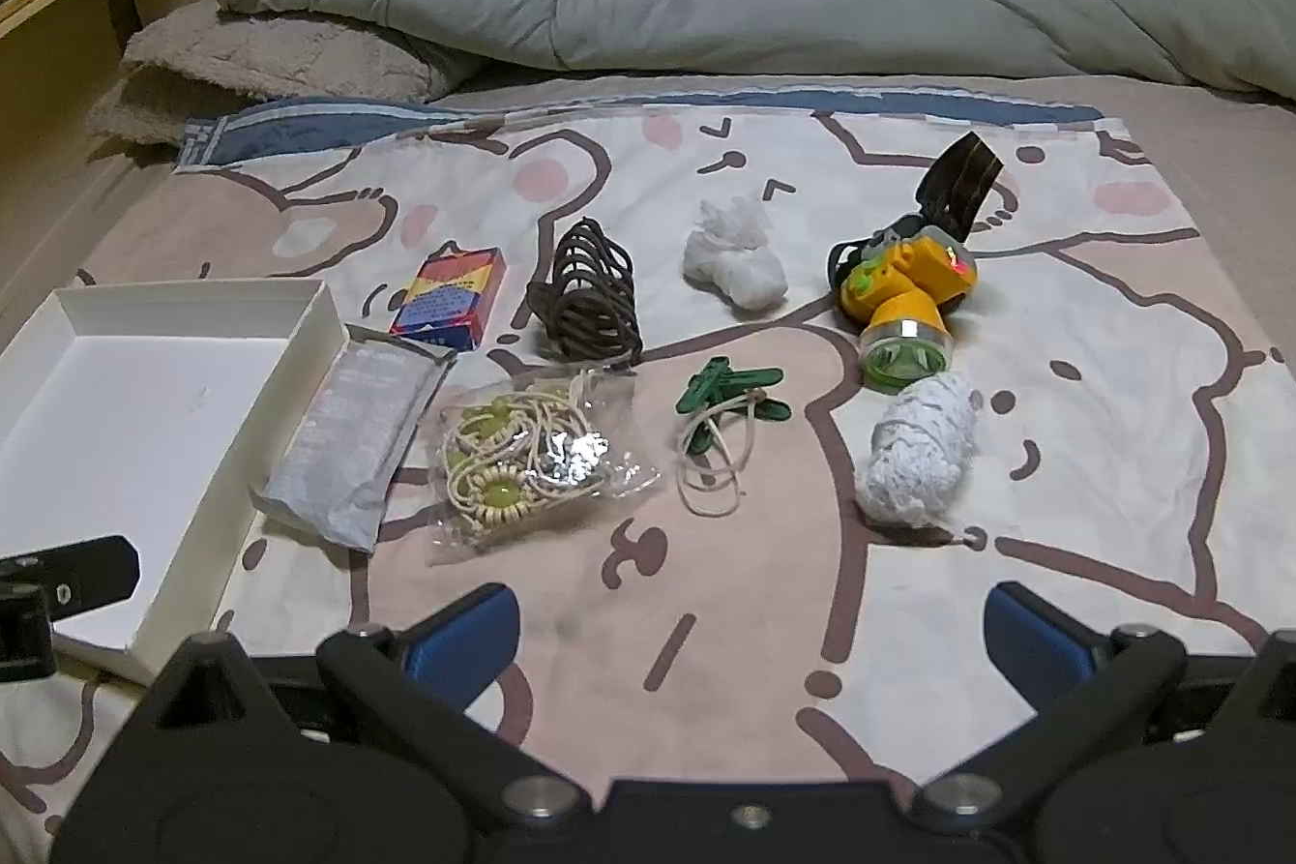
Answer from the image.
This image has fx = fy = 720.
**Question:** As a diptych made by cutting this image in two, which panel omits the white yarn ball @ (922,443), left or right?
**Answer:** left

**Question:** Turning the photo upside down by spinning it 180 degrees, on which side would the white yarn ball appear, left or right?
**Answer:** left

